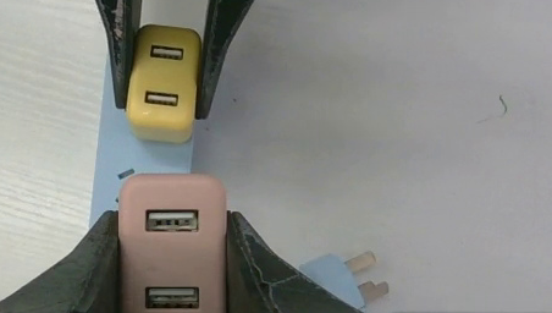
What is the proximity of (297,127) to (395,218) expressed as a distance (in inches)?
2.70

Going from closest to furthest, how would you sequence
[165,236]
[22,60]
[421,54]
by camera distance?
[165,236], [22,60], [421,54]

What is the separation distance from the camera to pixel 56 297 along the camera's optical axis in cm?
8.0

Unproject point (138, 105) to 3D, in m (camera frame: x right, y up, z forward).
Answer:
(-0.052, 0.019, 0.194)

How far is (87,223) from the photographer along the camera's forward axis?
0.865 ft

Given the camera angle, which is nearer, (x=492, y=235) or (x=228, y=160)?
(x=228, y=160)

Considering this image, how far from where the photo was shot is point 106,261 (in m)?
0.101

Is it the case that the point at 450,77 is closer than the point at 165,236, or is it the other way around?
the point at 165,236

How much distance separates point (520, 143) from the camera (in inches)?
11.64

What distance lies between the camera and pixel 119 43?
7.20 inches

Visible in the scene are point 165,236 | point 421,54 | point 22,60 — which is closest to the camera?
point 165,236

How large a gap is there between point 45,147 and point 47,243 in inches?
2.00

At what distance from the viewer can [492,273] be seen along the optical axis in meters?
0.294

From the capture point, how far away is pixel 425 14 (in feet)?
0.946

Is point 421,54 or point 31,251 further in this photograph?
point 421,54

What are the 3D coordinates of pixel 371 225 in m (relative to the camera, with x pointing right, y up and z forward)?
(0.048, -0.036, 0.285)

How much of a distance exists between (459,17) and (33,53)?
0.725 ft

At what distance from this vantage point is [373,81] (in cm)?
28.5

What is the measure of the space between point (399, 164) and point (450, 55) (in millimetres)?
61

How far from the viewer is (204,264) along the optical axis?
12.0 centimetres

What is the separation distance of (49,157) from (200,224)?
0.571 feet

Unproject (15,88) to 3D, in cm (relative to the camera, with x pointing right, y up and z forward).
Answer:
(-13.6, 3.6, 25.8)

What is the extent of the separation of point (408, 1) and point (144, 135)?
0.161 m
